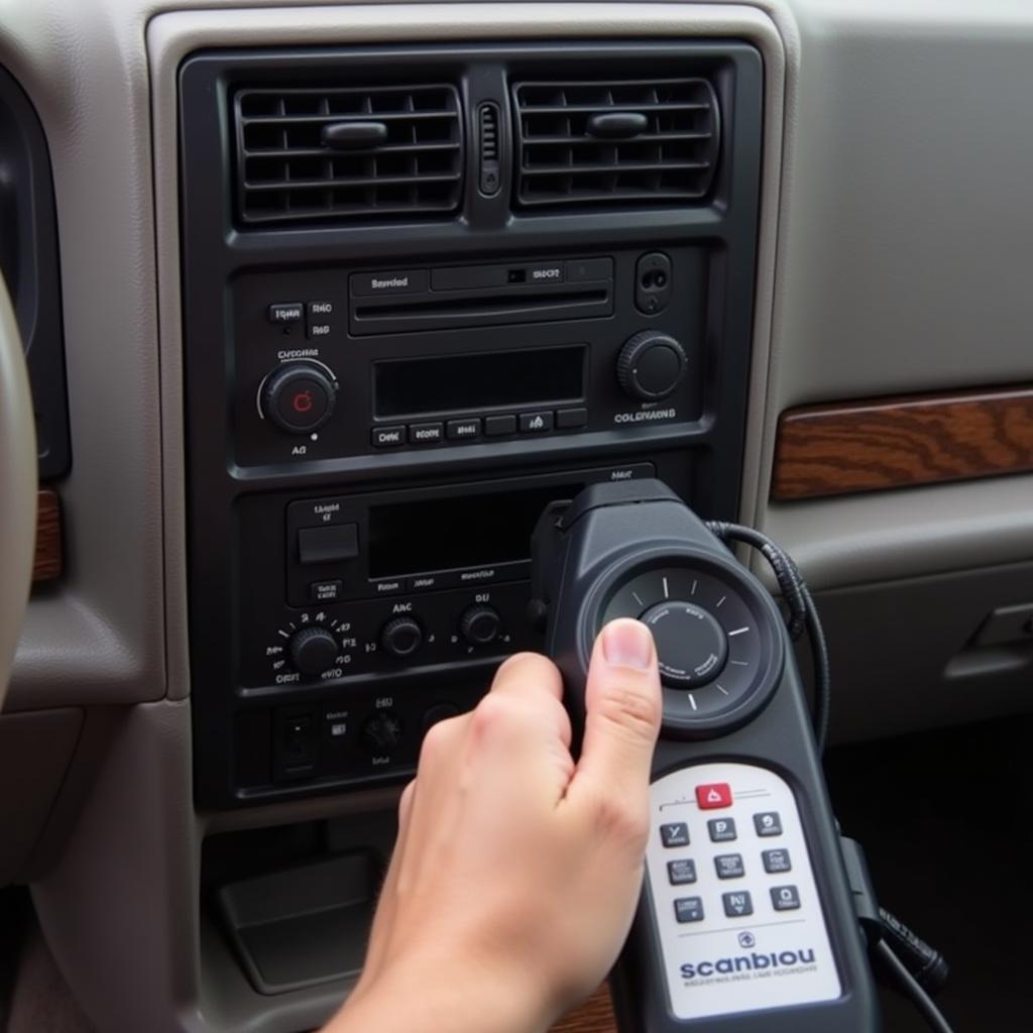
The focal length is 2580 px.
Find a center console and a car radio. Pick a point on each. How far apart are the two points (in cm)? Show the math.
Center console: pixel (438, 366), depth ≈ 102.5 cm
Car radio: pixel (465, 354), depth ≈ 102.6 cm
Offset in the image plane ≈ 1.2 cm
Depth offset = 102.6 − 102.5 = 0.1 cm
Straight-line distance = √(offset in the image plane² + depth offset²) = √(1.2² + 0.1²) = 1.2 cm
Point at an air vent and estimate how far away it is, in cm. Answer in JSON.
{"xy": [348, 152], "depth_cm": 97.5}
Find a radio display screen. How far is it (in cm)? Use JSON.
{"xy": [480, 381], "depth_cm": 103.5}
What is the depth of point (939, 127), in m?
1.09
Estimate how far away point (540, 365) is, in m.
1.04
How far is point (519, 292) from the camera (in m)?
1.03
